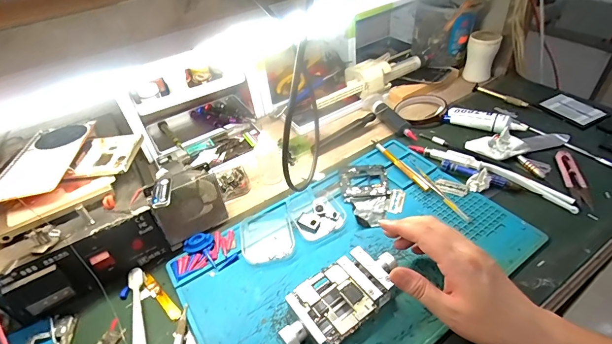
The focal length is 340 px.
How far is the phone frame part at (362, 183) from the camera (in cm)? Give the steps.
Edges: (339, 183), (388, 183)
Actual span parallel to the image plane ≈ 6.9 cm
Apparent span = 388 − 339 = 49 px
Distance = focal length × actual span / apparent span = 340 × 6.9 / 49 = 47.9 cm
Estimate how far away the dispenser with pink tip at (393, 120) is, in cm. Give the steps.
Edges: (365, 98), (417, 139)
Actual span parallel to the image plane ≈ 11.4 cm
Apparent span = √((417 − 365)² + (139 − 98)²) = 66 px
Distance = focal length × actual span / apparent span = 340 × 11.4 / 66 = 58.7 cm
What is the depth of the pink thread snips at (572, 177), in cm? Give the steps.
Edges: (560, 149), (591, 211)
Actual span parallel to the image plane ≈ 9.1 cm
Apparent span = √((591 − 560)² + (211 − 149)²) = 69 px
Distance = focal length × actual span / apparent span = 340 × 9.1 / 69 = 44.8 cm
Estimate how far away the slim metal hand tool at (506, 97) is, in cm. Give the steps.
Edges: (473, 87), (532, 106)
Actual span parallel to the image plane ≈ 10.9 cm
Apparent span = √((532 − 473)² + (106 − 87)²) = 62 px
Distance = focal length × actual span / apparent span = 340 × 10.9 / 62 = 59.8 cm
